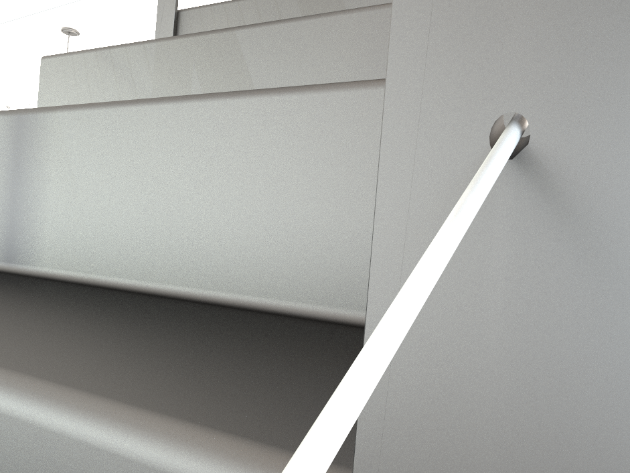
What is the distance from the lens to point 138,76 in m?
0.87

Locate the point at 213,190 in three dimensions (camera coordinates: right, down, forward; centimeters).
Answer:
(-8, -4, 46)

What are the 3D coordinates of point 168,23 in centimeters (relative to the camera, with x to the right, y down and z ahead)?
(-29, -42, 118)

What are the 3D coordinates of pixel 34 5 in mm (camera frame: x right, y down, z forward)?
(-1250, -1029, 2692)

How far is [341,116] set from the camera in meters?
0.41

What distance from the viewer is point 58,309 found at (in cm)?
35

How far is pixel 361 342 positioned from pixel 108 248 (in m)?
0.29

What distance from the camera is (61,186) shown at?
0.56 metres

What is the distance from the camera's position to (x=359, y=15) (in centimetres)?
69

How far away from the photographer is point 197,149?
1.56 feet

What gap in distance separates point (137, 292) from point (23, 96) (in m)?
4.64

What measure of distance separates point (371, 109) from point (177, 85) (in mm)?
505

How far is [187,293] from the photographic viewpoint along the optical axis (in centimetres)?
47

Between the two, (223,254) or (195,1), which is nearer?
(223,254)

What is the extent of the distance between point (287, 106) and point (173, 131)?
0.11m

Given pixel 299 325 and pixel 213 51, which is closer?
pixel 299 325

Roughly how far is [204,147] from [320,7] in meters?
0.63

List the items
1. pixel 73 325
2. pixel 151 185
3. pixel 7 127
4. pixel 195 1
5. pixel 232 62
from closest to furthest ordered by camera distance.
pixel 73 325 → pixel 151 185 → pixel 7 127 → pixel 232 62 → pixel 195 1

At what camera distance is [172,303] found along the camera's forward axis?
1.41 feet

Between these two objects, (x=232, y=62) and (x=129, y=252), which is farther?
(x=232, y=62)

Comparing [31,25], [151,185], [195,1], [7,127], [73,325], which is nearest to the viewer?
[73,325]

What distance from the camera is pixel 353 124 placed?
0.40 m

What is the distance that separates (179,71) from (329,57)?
240 mm
